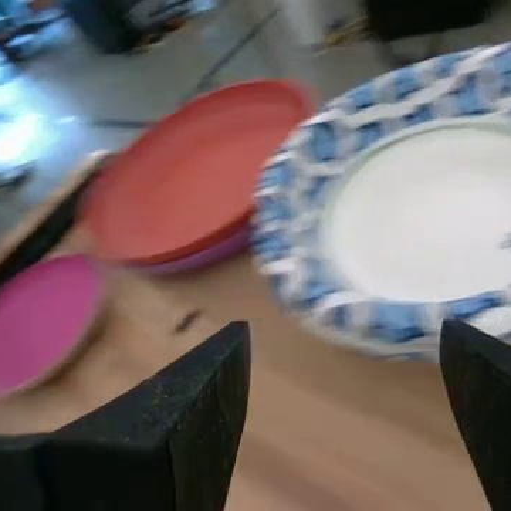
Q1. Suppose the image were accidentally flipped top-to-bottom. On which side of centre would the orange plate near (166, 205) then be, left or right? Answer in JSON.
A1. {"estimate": "left"}

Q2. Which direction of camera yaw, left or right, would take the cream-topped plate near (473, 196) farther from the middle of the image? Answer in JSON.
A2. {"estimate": "left"}

